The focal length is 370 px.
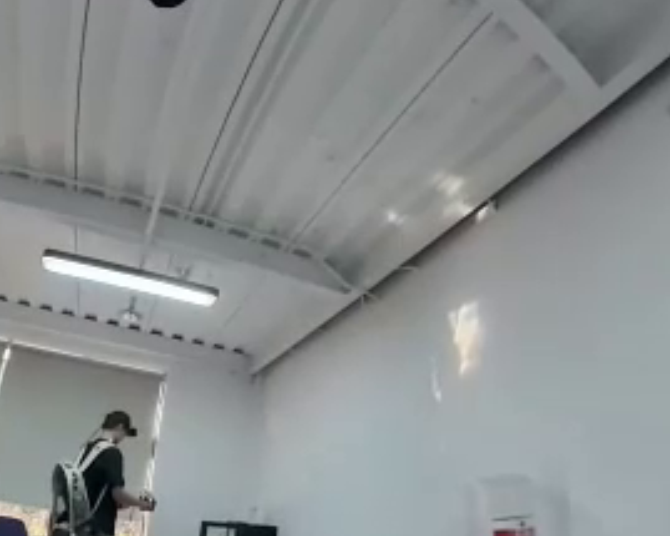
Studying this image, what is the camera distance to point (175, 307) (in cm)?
326.4

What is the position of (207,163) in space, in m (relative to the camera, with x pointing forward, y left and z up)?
(2.051, 0.683, 0.606)

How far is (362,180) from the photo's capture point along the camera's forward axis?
7.346 ft

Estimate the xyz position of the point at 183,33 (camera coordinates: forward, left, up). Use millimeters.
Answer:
(1480, 592, 1040)

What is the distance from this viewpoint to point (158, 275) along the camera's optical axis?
2.267m

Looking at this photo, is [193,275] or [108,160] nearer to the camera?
[108,160]

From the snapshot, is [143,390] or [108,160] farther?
[143,390]

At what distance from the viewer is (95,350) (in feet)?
11.245

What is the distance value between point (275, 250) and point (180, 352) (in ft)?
6.391

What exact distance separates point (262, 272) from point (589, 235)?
6.174ft

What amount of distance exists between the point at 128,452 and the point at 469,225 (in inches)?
143.26

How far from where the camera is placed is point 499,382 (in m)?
1.747

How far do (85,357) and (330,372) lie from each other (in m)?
2.633

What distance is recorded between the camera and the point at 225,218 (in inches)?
94.69

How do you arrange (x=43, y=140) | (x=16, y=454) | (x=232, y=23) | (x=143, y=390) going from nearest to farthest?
(x=232, y=23), (x=43, y=140), (x=16, y=454), (x=143, y=390)

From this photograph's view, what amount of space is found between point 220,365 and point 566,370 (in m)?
3.445

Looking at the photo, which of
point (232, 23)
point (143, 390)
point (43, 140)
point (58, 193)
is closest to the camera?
point (232, 23)

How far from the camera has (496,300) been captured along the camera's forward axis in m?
1.944

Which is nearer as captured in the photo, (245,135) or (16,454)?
(245,135)

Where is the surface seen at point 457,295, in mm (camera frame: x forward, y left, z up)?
(2190, -699, -141)

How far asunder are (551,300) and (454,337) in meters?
0.578

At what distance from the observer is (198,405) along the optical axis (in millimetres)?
3621

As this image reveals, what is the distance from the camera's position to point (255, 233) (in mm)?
2525
